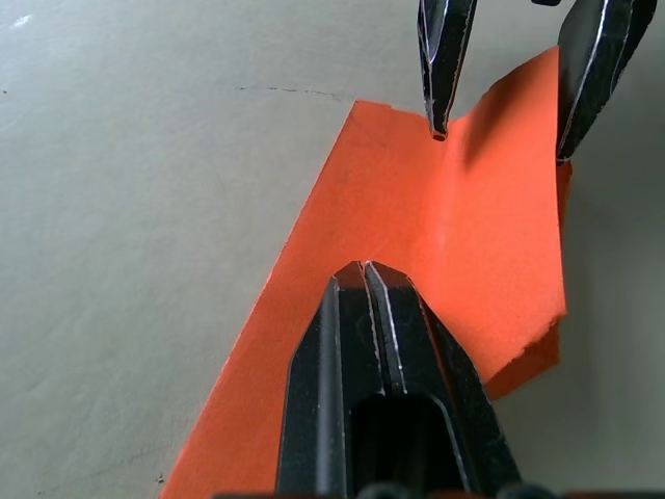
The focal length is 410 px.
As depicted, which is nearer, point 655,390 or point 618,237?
point 655,390

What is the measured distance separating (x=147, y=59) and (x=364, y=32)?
0.086m

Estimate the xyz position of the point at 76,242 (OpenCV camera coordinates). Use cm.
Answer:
(-6.6, -0.1, 10.5)

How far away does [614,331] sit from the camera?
3.88 inches

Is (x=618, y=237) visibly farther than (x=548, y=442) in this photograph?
Yes

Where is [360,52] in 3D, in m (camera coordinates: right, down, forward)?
(0.011, -0.077, 0.160)

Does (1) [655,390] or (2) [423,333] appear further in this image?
(1) [655,390]

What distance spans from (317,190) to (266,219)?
0.70 inches

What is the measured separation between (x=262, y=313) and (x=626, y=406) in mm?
85

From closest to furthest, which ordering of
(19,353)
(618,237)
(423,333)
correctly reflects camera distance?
(423,333), (19,353), (618,237)

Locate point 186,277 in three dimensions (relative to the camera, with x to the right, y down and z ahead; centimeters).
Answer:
(-3.6, 0.7, 10.1)

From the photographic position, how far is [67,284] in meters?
0.099

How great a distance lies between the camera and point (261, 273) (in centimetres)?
10.2

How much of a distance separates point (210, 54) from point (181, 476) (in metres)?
0.141

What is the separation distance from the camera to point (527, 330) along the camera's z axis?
3.32 inches

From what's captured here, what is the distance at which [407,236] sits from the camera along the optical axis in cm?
11.2

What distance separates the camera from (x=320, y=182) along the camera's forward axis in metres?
0.121

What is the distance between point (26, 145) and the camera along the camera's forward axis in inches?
4.91

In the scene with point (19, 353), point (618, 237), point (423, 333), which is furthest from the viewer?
point (618, 237)

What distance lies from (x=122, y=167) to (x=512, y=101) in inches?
4.50

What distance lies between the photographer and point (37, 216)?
11.0 cm

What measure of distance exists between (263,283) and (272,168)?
39 millimetres

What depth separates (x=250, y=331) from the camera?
0.093 meters
